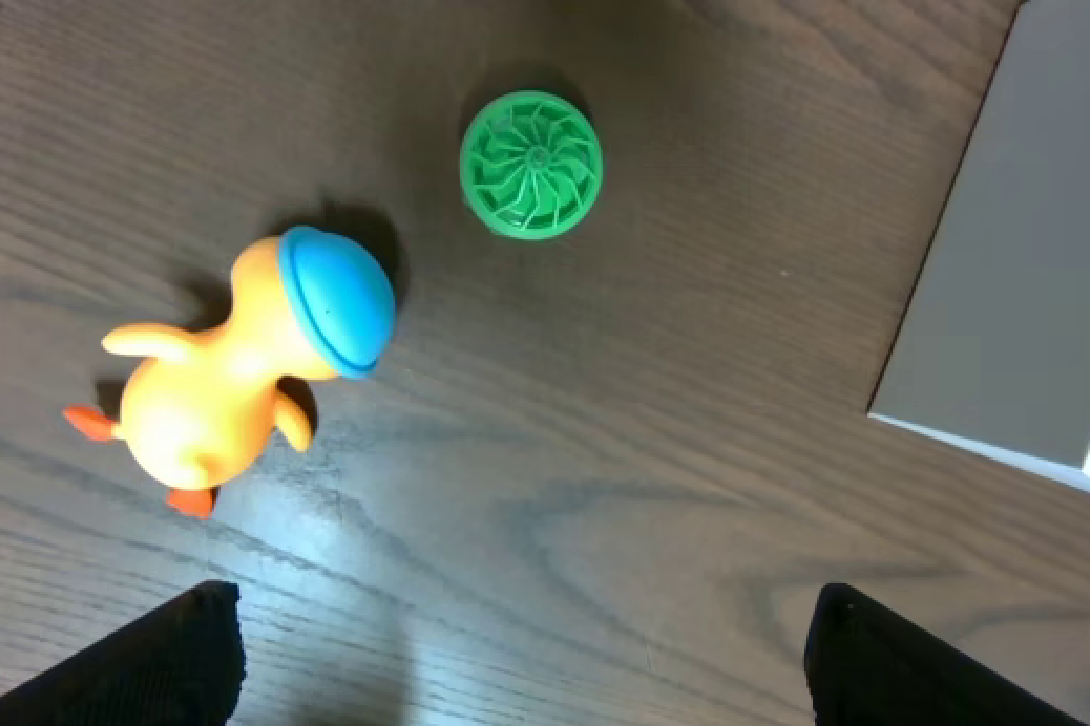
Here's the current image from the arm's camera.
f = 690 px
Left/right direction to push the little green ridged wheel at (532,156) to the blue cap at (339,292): left.
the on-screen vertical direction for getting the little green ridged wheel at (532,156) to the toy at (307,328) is down
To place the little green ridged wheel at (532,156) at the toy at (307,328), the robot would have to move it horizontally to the left in the image.
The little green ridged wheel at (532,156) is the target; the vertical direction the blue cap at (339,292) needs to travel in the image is up.
